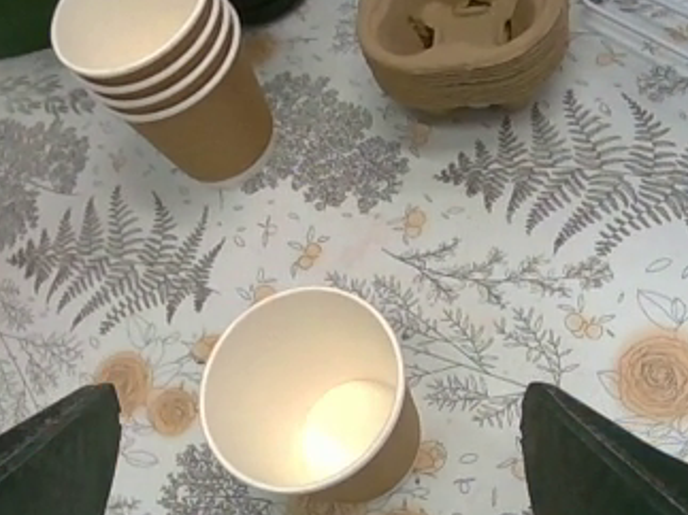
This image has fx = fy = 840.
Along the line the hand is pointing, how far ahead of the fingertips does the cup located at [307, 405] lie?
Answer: Estimated 6.1 inches.
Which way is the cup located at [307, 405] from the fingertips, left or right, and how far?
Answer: Approximately 0.3 inches left.
